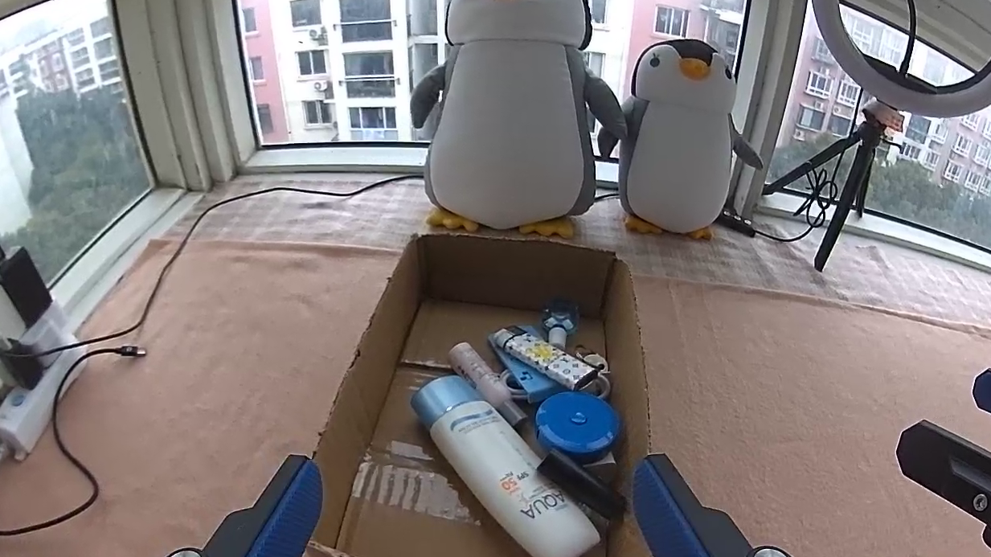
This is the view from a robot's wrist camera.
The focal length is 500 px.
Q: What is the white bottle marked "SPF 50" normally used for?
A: protecting skin from the sun
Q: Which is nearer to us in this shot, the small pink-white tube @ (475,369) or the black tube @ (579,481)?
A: black tube
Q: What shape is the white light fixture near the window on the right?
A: It is shaped like a ring.
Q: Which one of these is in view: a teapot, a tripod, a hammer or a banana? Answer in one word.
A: Tripod
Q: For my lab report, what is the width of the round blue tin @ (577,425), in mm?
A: 52
